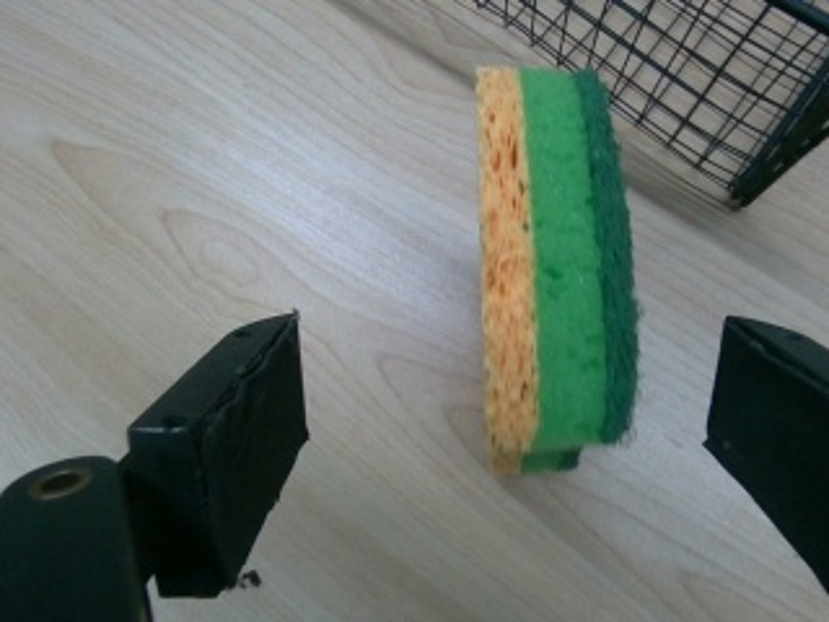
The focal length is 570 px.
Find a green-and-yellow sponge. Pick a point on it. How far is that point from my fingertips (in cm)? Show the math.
Where the fingertips would meet: at (502, 343), depth ≈ 11.2 cm
Green-and-yellow sponge: at (560, 304), depth ≈ 9.0 cm
Ahead = object depth - fingertip depth = 9.0 - 11.2 = -2.2 cm
Right of the fingertips ≈ 0.8 cm
Down from the fingertips ≈ -0.7 cm
Distance = √(ahead² + right² + down²) = √((-2.2)² + 0.8² + (-0.7)²) = 2.4 cm
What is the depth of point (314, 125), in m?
0.215
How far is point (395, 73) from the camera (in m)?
0.219
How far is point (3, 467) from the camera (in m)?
0.189
